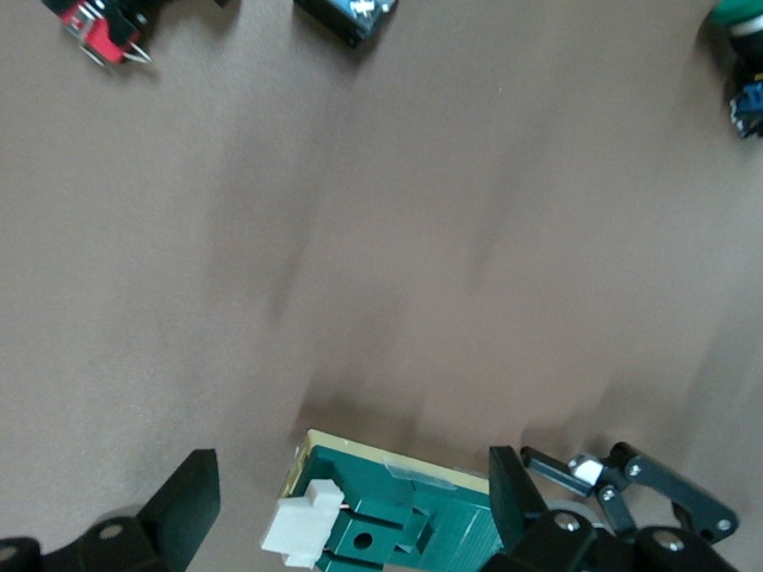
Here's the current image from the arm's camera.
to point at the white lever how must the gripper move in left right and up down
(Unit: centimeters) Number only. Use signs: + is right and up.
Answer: (-2.2, -4.1)
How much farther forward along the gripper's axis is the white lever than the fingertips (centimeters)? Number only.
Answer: 2.1
